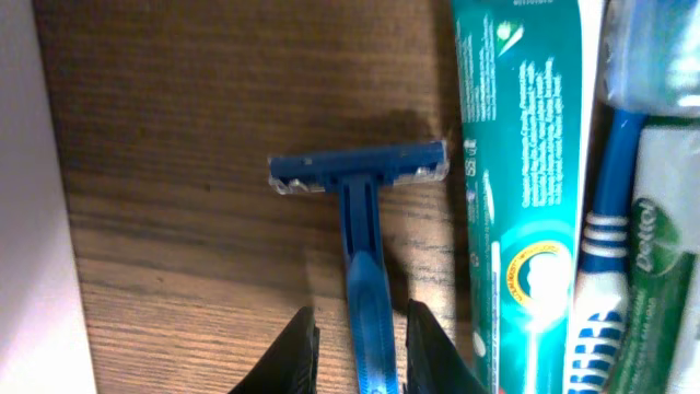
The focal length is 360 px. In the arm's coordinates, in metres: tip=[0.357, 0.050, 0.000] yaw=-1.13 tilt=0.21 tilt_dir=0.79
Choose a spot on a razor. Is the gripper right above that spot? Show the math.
Razor: at (351, 173)
Going straight down, the gripper lands at: (349, 306)
Offset right in the image ≈ 0.002 m
Offset up in the image ≈ 0.041 m
Image right, in the arm's axes = (cos(yaw), sin(yaw)) = (cos(-1.13), sin(-1.13)) = (0.427, -0.904)
Image up, in the arm's axes = (-sin(yaw), cos(yaw)) = (0.904, 0.427)
Move = offset right · image right + offset up · image up = 0.002 · (0.427, -0.904) + 0.041 · (0.904, 0.427) = (0.038, 0.016) m
Goal = tip + move = (0.357, 0.050) + (0.038, 0.016) = (0.395, 0.066) m
Length of the move = √(0.038² + 0.016²) = 0.041 m
Lined up (within 0.02 m)? 0.041 ≥ 0.02, so no
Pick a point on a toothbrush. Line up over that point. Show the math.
Toothbrush: at (602, 301)
Going straight down, the gripper lands at: (349, 306)
Offset right in the image ≈ 0.061 m
Offset up in the image ≈ 0.013 m
Image right, in the arm's axes = (cos(yaw), sin(yaw)) = (cos(-1.13), sin(-1.13)) = (0.427, -0.904)
Image up, in the arm's axes = (-sin(yaw), cos(yaw)) = (0.904, 0.427)
Move = offset right · image right + offset up · image up = 0.061 · (0.427, -0.904) + 0.013 · (0.904, 0.427) = (0.038, -0.050) m
Goal = tip + move = (0.357, 0.050) + (0.038, -0.050) = (0.395, 0.000) m
Length of the move = √(0.038² + (-0.050)²) = 0.063 m
Lined up before moving (within 0.02 m)? 0.063 ≥ 0.02, so no
